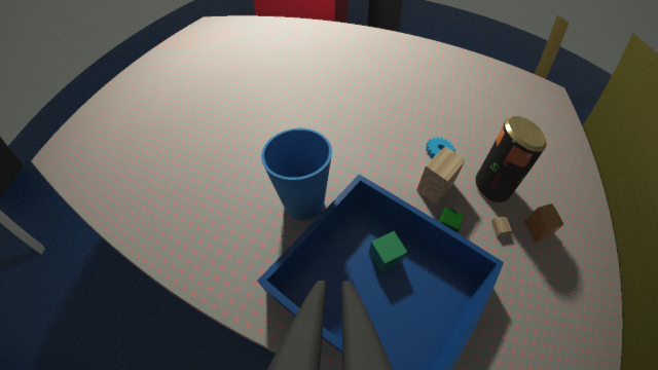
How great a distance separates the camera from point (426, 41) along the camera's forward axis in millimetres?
711

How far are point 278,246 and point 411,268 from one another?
0.548ft

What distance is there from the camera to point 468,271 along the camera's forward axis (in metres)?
0.309

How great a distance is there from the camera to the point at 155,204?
381 millimetres

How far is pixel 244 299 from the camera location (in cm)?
29.9

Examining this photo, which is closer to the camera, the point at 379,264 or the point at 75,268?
the point at 379,264

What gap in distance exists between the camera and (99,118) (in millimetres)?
539

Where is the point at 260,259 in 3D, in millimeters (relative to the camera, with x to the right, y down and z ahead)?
(-84, 92, 331)

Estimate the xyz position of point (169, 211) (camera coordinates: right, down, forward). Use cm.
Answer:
(-24.1, 3.9, 37.3)

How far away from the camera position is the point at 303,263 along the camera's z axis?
0.324m

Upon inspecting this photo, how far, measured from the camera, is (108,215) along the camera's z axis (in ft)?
1.203

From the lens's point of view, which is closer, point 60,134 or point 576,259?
point 576,259

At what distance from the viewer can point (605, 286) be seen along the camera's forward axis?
10.58 inches

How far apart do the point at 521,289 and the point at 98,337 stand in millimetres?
1575

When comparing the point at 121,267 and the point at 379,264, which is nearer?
the point at 379,264

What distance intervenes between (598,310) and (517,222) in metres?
0.208

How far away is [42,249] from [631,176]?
8.887ft

